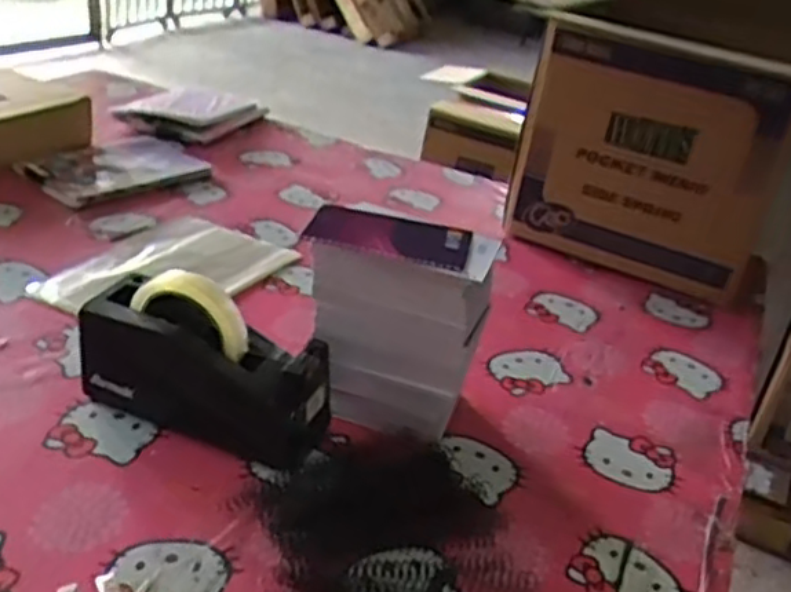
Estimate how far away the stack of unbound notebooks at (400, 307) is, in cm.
71.5
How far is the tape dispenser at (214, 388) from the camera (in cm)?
68.3
